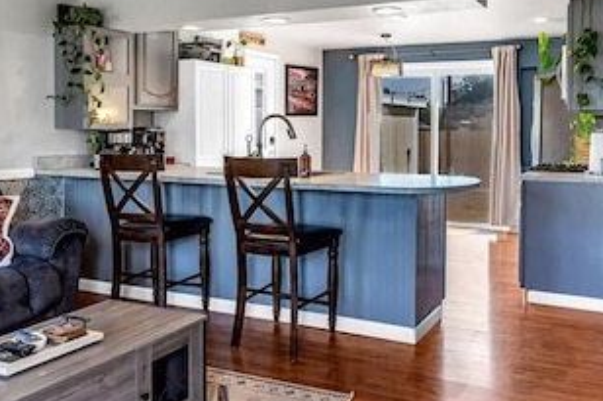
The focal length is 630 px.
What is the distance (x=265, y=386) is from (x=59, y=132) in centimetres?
292

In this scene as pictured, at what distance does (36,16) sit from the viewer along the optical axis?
477 centimetres

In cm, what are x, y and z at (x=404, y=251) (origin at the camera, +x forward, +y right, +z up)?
(366, 60, -29)

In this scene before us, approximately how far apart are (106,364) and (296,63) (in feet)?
20.7

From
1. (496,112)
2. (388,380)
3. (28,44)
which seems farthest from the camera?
(496,112)

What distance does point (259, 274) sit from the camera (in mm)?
4220

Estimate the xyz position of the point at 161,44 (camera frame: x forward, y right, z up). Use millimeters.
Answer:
(5407, -1189, 1352)

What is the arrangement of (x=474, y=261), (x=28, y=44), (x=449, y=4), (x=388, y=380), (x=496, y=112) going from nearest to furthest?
1. (x=388, y=380)
2. (x=449, y=4)
3. (x=28, y=44)
4. (x=474, y=261)
5. (x=496, y=112)

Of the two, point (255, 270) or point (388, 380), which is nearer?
point (388, 380)

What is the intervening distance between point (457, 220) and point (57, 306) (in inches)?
203

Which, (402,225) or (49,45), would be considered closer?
(402,225)

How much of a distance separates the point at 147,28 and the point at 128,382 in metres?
3.29

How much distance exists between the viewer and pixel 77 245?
389 cm

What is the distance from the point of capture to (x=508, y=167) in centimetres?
710

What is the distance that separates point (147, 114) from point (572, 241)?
12.4 ft

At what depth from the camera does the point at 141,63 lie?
5.24 metres

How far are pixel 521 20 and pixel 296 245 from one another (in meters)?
3.74

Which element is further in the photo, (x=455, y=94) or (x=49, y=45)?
(x=455, y=94)

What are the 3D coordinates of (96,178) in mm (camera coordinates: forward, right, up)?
(4661, -1450, 170)

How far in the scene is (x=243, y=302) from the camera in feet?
12.1

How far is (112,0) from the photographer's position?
4966 millimetres

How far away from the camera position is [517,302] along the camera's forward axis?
4.45m

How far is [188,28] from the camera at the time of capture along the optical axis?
4.90 metres
